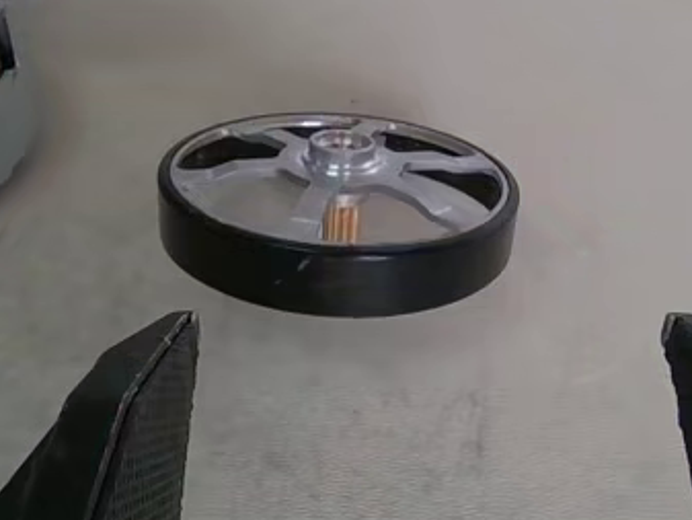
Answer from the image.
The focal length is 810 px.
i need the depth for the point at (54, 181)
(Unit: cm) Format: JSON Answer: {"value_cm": 23.0}
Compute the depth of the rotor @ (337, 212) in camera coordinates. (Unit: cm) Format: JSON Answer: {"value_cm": 19.1}
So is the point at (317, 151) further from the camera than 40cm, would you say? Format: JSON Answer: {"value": false}
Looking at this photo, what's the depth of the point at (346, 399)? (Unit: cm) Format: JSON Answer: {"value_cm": 18.7}
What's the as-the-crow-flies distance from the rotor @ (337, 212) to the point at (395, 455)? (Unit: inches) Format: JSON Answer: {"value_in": 2.2}
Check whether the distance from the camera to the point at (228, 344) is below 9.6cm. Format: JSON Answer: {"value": false}
